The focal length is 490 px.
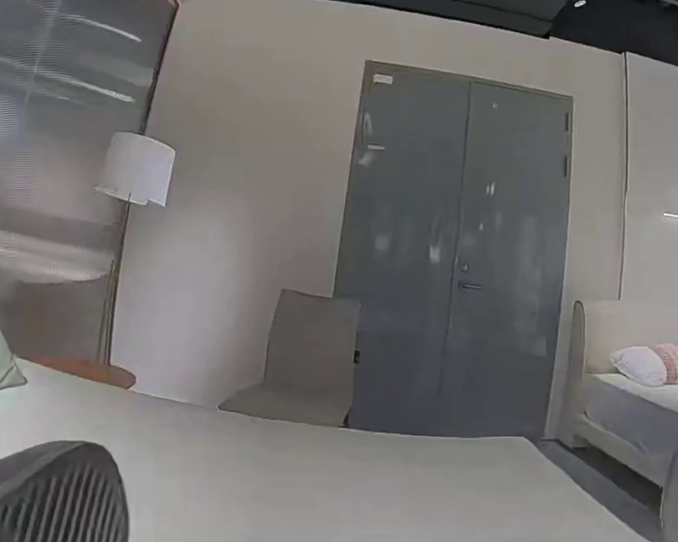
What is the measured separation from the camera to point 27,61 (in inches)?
66.00

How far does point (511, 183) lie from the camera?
9.573 feet

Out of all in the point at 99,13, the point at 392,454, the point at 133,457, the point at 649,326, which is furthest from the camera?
the point at 649,326

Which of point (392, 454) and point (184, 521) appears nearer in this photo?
point (184, 521)

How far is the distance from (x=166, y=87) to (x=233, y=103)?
0.493 meters

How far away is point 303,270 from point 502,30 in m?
2.108

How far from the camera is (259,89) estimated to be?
2955 millimetres

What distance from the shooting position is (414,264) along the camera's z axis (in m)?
2.925

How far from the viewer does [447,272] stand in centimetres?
292.2

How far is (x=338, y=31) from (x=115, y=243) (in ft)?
6.424

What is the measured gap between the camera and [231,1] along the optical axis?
9.780ft

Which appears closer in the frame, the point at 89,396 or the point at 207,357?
the point at 89,396

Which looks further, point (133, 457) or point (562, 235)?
point (562, 235)

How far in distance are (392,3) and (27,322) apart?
2.860 m

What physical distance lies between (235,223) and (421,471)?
215.9 cm

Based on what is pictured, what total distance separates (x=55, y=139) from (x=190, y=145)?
3.377 ft

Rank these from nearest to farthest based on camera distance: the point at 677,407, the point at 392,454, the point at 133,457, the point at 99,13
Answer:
the point at 133,457, the point at 392,454, the point at 677,407, the point at 99,13

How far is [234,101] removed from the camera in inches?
116.31

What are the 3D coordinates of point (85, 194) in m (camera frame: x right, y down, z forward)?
(-1.361, -0.368, 2.376)

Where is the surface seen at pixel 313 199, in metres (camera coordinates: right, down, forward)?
(-0.159, -0.429, 2.929)

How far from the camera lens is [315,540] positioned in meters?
0.723

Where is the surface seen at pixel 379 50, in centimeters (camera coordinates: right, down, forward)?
(24.2, -143.3, 294.6)

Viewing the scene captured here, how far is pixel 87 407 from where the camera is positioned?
1.148 m
